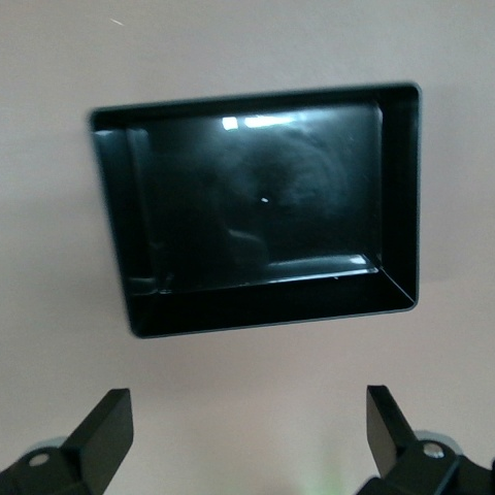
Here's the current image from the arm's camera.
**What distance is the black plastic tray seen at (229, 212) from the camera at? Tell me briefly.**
501mm or so.

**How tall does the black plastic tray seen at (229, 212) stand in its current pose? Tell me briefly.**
Its top is 83mm up.

